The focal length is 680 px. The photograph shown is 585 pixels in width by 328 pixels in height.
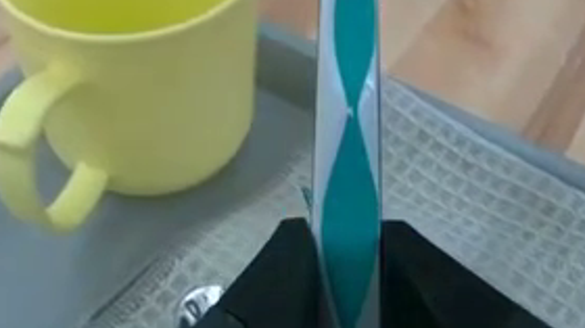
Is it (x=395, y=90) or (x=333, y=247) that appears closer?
(x=333, y=247)

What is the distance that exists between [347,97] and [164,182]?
15.9 centimetres

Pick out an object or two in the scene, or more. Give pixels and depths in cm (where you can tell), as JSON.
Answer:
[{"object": "yellow plastic mug", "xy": [130, 32]}, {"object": "thin teal-and-white striped utensil", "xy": [345, 69], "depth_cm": 9.6}]

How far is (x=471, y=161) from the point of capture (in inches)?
10.08

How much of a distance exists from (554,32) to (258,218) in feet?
0.66

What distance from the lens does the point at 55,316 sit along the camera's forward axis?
0.23m

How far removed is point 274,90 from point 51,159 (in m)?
0.10

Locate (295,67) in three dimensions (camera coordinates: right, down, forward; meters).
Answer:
(0.001, -0.040, 0.281)

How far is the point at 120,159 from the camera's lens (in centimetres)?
22.8

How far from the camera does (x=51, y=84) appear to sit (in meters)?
0.19

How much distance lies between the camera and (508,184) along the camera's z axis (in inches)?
9.84

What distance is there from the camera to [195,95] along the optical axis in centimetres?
21.7

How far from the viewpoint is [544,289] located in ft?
0.74

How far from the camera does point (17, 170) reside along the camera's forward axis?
18.1 centimetres

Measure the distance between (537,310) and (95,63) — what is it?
0.16m

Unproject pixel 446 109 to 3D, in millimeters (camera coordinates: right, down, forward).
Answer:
(61, -22, 270)

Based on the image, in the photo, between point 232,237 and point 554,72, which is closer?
point 232,237

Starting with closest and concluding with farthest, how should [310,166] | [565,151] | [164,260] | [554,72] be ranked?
[164,260] < [310,166] < [565,151] < [554,72]
